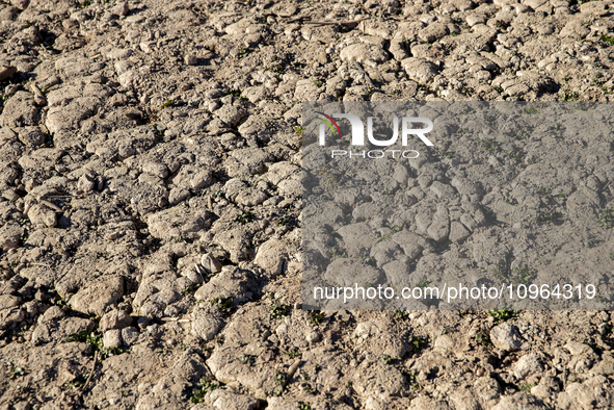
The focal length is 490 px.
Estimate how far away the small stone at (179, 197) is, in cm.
349.6
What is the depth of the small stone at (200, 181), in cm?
354.9
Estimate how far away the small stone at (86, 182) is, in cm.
360.5
